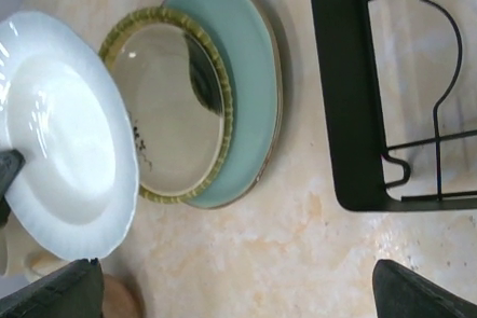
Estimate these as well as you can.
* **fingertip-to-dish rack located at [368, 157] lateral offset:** Right 7.6 cm.
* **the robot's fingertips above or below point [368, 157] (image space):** Below.
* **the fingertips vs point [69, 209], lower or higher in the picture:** Lower.
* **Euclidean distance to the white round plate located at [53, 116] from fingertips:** 27.0 cm.
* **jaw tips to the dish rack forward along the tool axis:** 11.5 cm.
